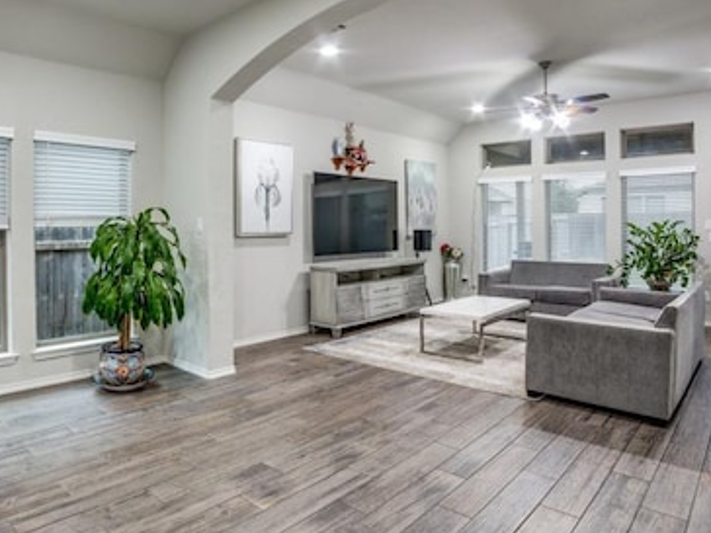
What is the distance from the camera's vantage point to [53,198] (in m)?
3.85

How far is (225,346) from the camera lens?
14.2 feet

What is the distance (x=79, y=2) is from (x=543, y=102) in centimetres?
423

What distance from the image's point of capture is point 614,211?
7474 millimetres

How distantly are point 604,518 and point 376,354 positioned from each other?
277 cm

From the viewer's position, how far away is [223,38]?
12.5 ft

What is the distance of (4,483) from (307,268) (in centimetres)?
400

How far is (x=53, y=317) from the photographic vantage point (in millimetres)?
3977

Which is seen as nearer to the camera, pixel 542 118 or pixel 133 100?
pixel 133 100

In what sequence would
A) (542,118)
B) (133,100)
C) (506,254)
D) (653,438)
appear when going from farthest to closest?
1. (506,254)
2. (542,118)
3. (133,100)
4. (653,438)

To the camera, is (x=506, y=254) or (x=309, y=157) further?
(x=506, y=254)

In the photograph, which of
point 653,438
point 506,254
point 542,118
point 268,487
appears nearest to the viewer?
point 268,487

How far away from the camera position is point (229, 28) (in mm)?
3771

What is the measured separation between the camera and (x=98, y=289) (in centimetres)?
378

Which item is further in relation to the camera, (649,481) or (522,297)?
(522,297)

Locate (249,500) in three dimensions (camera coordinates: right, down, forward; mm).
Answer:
(-525, 1098, 2437)

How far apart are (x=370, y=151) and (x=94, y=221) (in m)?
3.98

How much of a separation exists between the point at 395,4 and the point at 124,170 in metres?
2.72

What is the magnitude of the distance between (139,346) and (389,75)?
12.7ft

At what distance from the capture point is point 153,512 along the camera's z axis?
2290 mm

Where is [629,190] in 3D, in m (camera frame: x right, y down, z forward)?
(3.66, -1.09, 7.46)

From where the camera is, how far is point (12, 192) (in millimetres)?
3566

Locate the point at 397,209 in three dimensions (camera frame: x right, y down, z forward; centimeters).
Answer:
(55, -86, 755)
